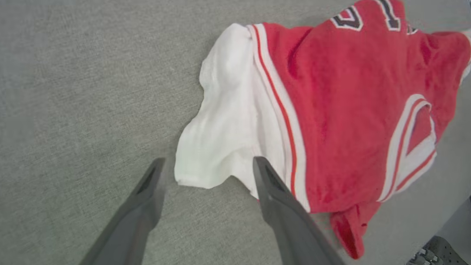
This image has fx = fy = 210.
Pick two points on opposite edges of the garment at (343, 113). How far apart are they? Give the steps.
Physical size ≈ 22.1 cm
Endpoints: (207, 55), (436, 153)
Size in pixels = √((436 - 207)² + (153 - 55)²) = 249 px
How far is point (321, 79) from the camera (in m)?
0.168
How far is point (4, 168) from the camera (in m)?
0.138
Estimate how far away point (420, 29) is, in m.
0.294
